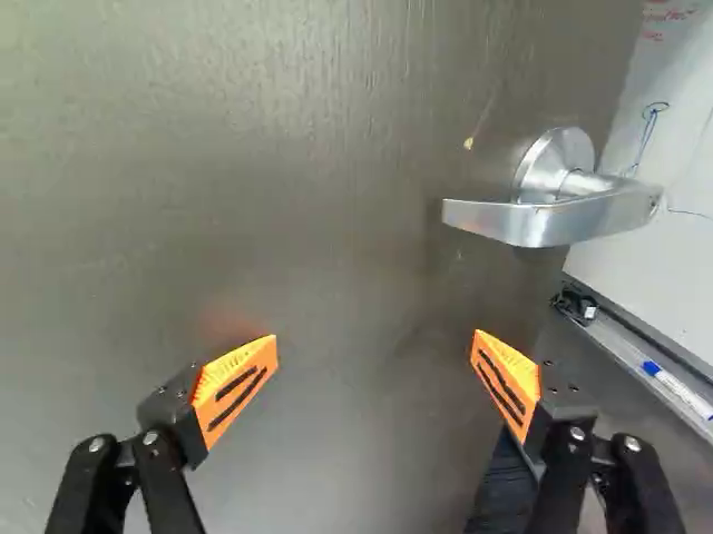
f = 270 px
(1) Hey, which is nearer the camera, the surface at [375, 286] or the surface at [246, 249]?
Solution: the surface at [246, 249]
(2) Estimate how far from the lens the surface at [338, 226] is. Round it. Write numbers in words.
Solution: nine inches
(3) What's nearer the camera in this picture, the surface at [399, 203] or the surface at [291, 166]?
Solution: the surface at [291, 166]
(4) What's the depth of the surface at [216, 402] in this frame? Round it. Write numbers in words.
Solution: five inches
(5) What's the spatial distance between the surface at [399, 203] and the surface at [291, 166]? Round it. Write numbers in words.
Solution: four inches
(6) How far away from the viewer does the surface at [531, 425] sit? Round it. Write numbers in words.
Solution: five inches
